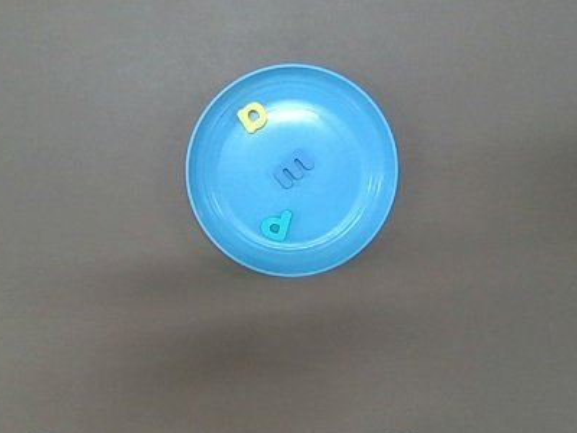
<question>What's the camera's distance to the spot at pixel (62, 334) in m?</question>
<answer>Around 0.56 m.</answer>
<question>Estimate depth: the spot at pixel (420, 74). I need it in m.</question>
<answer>Around 0.54 m.</answer>
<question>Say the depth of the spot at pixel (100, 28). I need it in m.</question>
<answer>Around 0.52 m.</answer>
